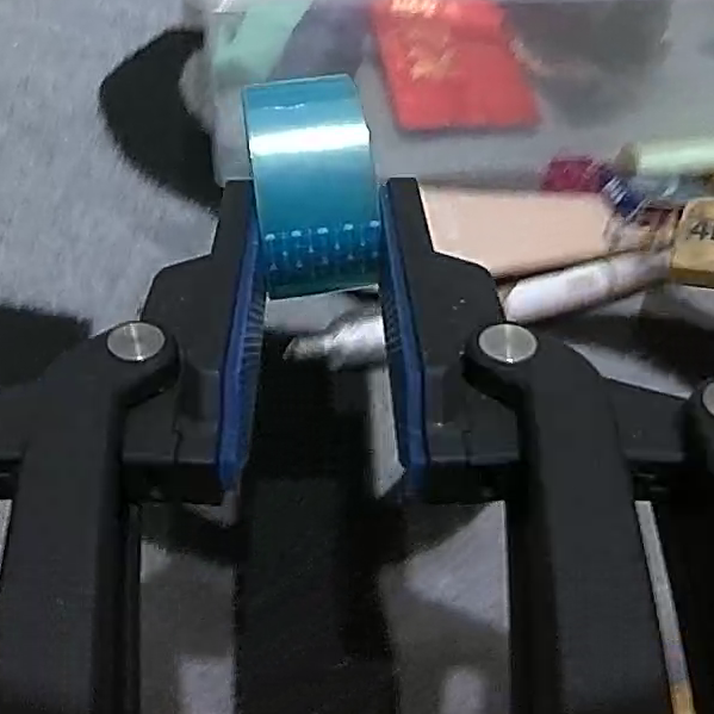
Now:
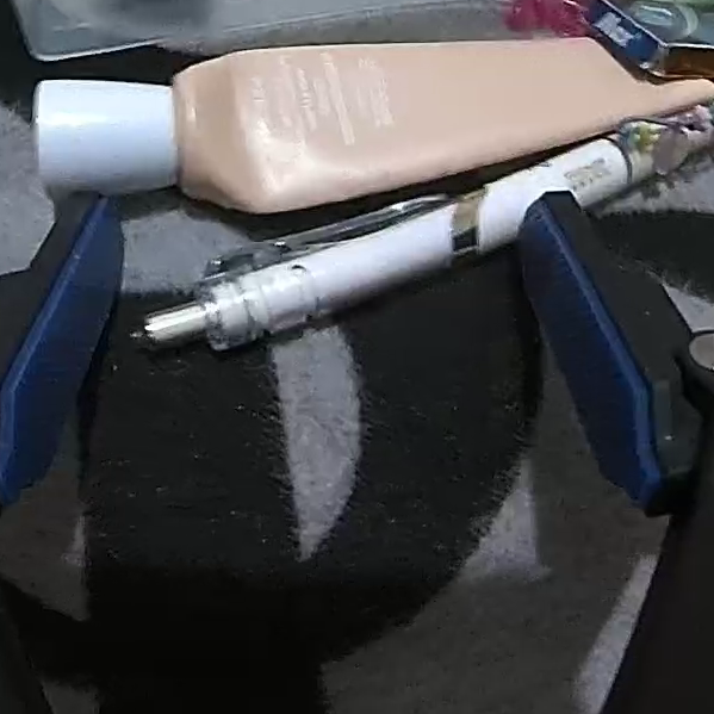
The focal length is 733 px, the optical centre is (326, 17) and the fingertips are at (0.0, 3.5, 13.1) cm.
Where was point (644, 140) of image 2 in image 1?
[624, 266]
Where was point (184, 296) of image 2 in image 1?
[316, 333]
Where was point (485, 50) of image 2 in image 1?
[527, 200]
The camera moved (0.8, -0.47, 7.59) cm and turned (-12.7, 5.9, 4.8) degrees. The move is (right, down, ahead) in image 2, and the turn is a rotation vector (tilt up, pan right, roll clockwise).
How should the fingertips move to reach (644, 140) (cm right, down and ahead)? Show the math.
Same point in image 1: (624, 266)
Lens distortion: too large to triangulate
Estimated depth ≈ 13.5 cm
Right of the camera ≈ 6.3 cm
Down from the camera ≈ 2.4 cm
Offset = (right, down, depth) - fingertips = (6.3, 2.4, 13.5) - (0.0, 3.5, 13.1) = (6.3, -1.1, 0.4) cm
Between the fingers? no
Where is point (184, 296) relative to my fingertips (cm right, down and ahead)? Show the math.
Same point in image 1: (316, 333)
Lens distortion: too large to triangulate
Estimated depth ≈ 11.6 cm
Right of the camera ≈ -2.4 cm
Down from the camera ≈ 4.7 cm
Offset = (right, down, depth) - fingertips = (-2.4, 4.7, 11.6) - (0.0, 3.5, 13.1) = (-2.4, 1.2, -1.5) cm
Between the fingers? maybe
